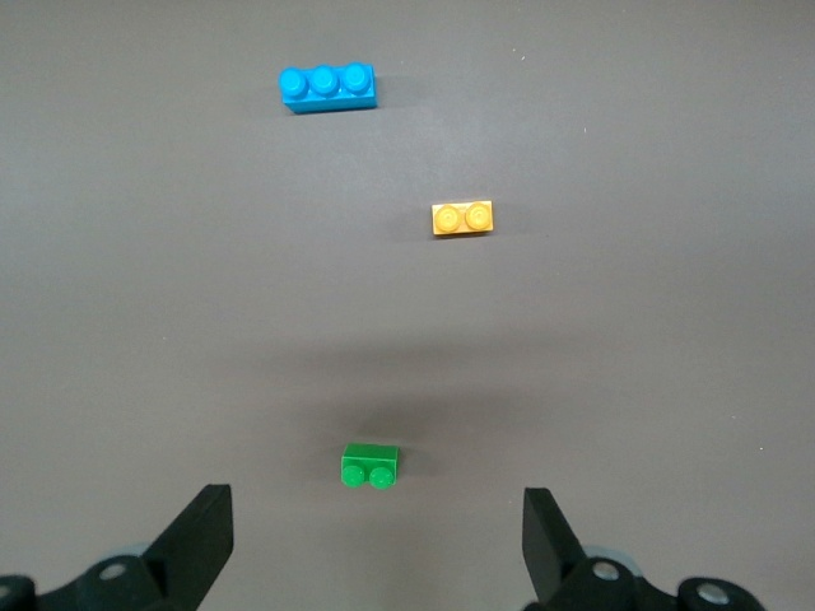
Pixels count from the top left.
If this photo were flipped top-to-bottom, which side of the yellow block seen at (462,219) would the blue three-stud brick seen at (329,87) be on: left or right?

left

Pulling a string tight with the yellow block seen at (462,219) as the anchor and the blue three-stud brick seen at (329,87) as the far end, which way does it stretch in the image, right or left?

left

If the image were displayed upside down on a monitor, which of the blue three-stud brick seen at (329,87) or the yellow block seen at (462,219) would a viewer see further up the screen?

the yellow block

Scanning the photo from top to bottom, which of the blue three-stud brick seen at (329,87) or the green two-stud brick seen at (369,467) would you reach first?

the blue three-stud brick

